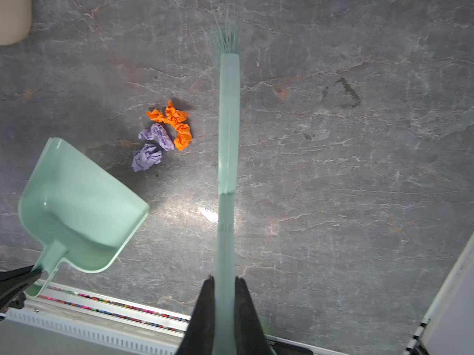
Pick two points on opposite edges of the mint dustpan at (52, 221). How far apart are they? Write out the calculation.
Actual size: about 14.1 cm
Edges: (20, 198), (110, 265)
Size in pixels = sqrt((110 - 20)^2 + (265 - 198)^2) = 112 px
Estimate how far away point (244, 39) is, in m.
0.260
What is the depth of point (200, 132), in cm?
30.0
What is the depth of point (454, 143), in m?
0.265
